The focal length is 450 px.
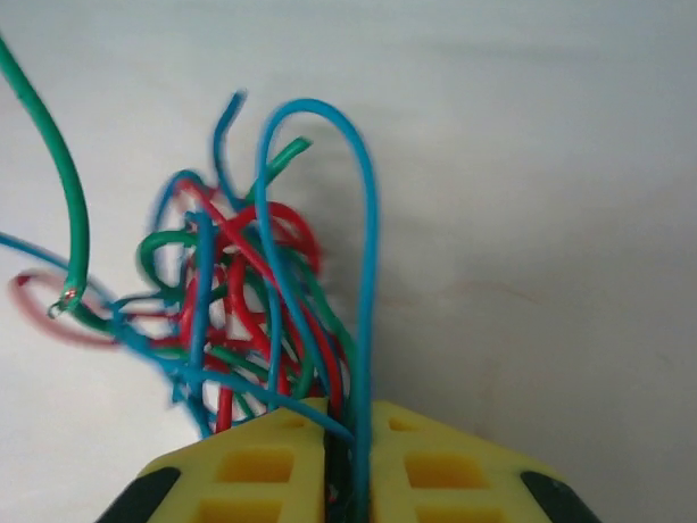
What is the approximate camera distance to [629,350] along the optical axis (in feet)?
0.317

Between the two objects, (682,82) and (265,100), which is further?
(265,100)

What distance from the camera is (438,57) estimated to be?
0.376 feet

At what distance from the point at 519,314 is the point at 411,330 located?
0.026 m

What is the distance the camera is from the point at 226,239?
0.310 ft

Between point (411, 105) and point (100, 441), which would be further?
point (100, 441)

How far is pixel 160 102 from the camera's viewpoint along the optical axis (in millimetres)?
145

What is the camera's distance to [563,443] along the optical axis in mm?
100

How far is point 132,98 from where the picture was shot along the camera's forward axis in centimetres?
15.0

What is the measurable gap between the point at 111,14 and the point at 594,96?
0.516 ft

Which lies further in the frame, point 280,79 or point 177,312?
point 280,79

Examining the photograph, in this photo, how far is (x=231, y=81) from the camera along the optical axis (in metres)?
0.136

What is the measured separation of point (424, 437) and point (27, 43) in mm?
201

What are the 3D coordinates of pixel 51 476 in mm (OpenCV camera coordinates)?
(-103, 75, 153)

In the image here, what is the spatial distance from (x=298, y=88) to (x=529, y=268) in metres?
0.080

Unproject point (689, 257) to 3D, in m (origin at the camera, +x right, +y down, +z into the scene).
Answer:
(0.072, -0.001, 0.094)

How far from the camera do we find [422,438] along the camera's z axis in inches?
2.90

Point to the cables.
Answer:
[238,309]
